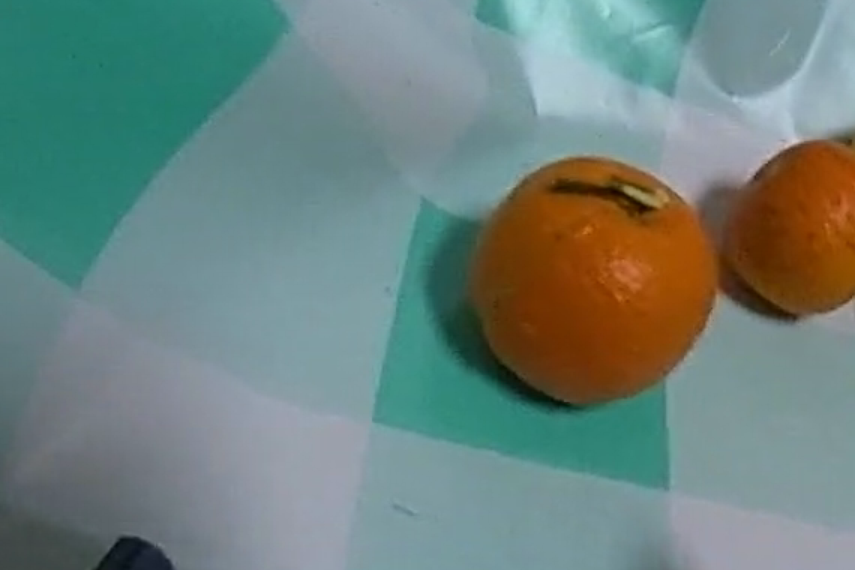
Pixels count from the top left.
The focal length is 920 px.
Prompt: is a 20 mm opening between the fingers too small for the orange located at (593, 264)? Reply YES or NO.
Response: YES

Prompt: Tell me: right or left, which way does the orange located at (593, 264) have to move to be centred across the width of the photo?
Response: left

